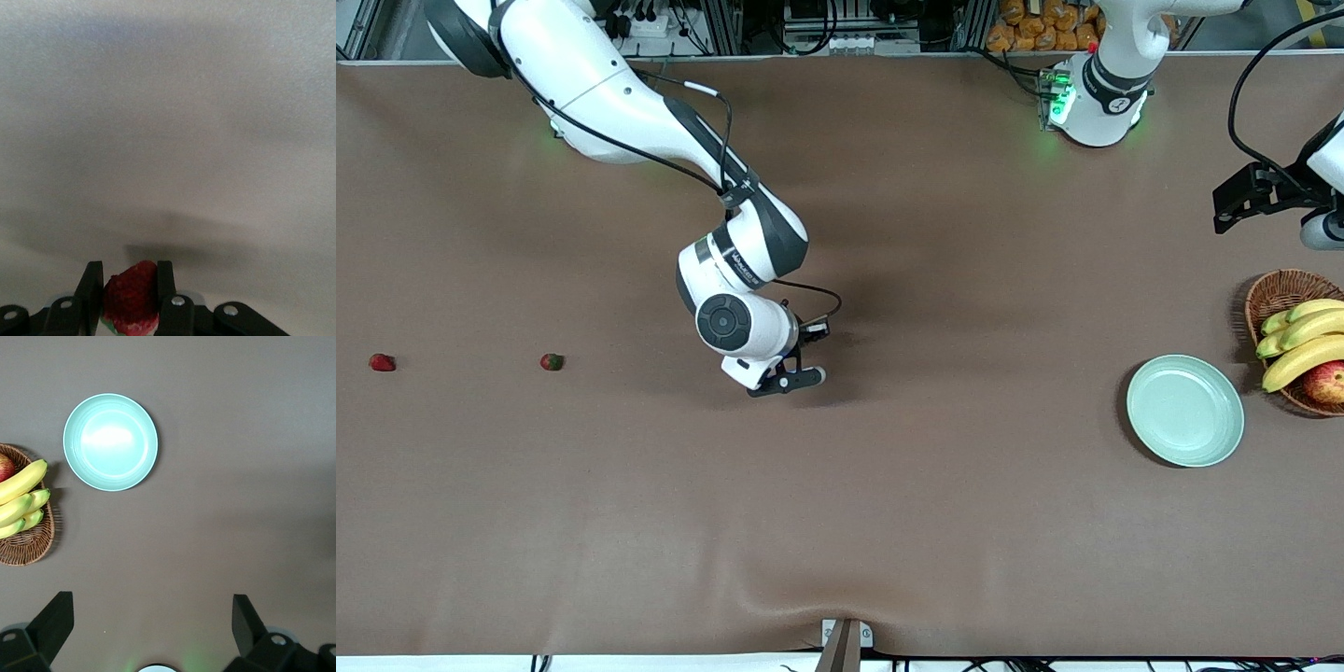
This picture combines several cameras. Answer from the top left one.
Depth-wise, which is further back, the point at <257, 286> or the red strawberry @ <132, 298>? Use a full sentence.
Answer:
As for the point at <257, 286> and the red strawberry @ <132, 298>, the farther away is the point at <257, 286>.
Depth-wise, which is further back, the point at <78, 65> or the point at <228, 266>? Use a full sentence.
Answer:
As for the point at <78, 65> and the point at <228, 266>, the farther away is the point at <228, 266>.
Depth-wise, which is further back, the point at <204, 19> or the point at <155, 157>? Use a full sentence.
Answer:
As for the point at <204, 19> and the point at <155, 157>, the farther away is the point at <155, 157>.
